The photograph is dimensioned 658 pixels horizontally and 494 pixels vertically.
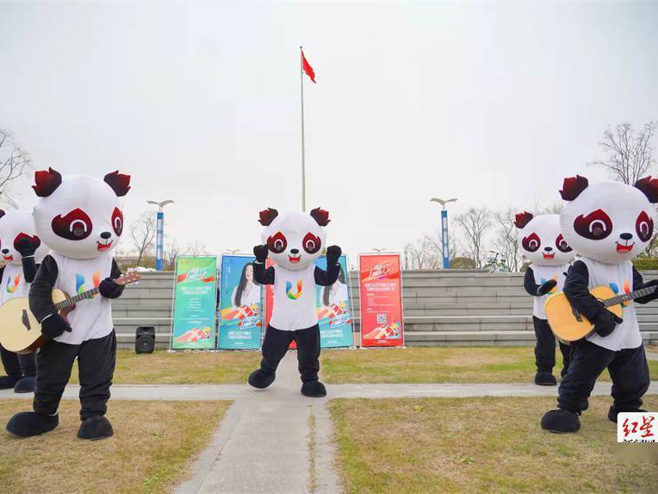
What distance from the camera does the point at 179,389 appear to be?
653 cm

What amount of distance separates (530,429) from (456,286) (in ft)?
29.1

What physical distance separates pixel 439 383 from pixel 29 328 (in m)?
4.92

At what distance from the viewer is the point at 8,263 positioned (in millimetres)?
6620

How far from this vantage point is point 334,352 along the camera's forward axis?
996 cm

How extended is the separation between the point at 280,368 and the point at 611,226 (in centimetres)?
556

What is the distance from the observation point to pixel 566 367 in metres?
6.12

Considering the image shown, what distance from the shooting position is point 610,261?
4.58 metres

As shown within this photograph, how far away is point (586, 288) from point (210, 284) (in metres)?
8.01

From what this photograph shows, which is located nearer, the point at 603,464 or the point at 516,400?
the point at 603,464

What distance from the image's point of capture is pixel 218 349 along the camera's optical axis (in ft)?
33.7

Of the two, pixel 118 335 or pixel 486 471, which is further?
pixel 118 335

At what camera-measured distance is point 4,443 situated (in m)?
4.12

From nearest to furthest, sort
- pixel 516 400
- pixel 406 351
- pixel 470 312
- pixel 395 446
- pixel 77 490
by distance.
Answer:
pixel 77 490, pixel 395 446, pixel 516 400, pixel 406 351, pixel 470 312

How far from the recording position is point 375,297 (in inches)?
428

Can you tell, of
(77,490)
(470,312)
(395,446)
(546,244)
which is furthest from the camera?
(470,312)

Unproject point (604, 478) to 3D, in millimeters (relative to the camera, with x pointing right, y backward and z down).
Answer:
(1887, -3348, 1583)

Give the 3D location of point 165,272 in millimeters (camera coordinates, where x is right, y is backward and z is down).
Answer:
(-4366, -13172, 671)

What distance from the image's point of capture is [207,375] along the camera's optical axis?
750cm

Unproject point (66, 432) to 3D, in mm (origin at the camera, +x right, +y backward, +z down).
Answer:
(-2364, -4447, 1670)

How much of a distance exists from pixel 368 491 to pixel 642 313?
13382 mm

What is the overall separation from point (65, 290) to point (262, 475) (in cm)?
250

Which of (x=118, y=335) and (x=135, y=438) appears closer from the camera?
(x=135, y=438)
